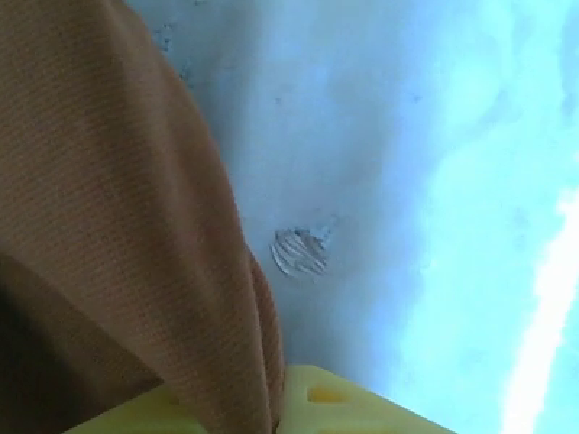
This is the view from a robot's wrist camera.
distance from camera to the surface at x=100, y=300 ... 7.0cm
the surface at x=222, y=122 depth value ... 12.7cm
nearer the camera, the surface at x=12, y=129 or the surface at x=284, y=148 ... the surface at x=12, y=129
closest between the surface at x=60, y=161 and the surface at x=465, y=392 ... the surface at x=60, y=161
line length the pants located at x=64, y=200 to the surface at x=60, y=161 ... 0.5cm
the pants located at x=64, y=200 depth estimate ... 6.9cm
